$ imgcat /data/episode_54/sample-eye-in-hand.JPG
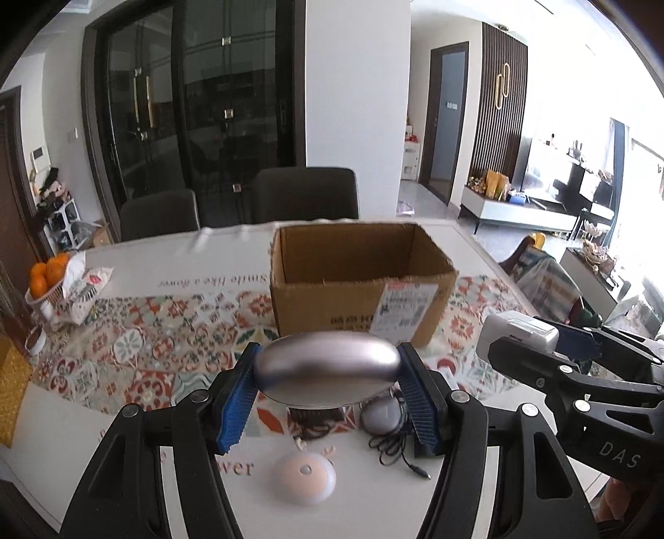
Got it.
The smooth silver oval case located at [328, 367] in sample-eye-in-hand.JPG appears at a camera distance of 9.1 cm.
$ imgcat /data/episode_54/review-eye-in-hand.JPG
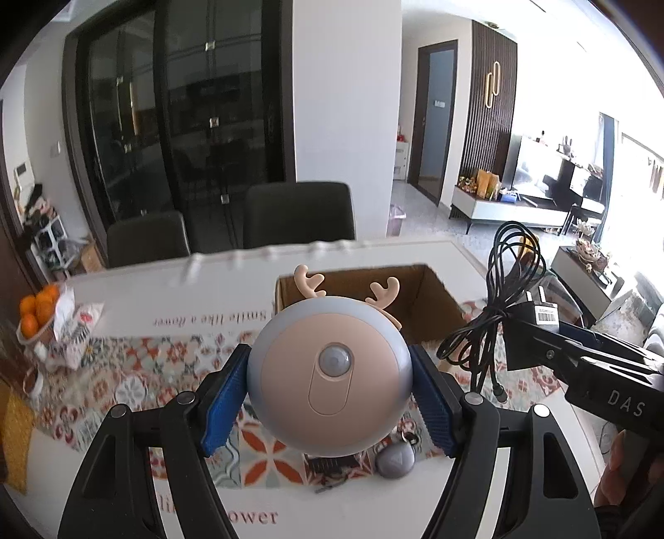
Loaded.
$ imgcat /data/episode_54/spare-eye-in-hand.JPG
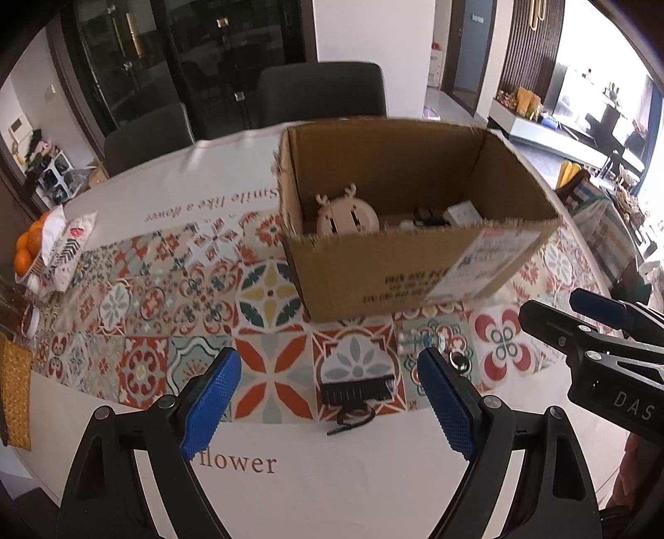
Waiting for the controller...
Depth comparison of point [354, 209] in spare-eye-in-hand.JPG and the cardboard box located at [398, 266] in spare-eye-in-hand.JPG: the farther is point [354, 209] in spare-eye-in-hand.JPG.
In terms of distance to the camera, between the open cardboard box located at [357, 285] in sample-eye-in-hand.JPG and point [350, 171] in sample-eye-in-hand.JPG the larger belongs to point [350, 171] in sample-eye-in-hand.JPG.
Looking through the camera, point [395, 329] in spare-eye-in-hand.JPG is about 27.2 cm away.
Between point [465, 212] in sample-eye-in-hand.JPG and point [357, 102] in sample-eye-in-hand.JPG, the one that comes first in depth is point [357, 102] in sample-eye-in-hand.JPG.
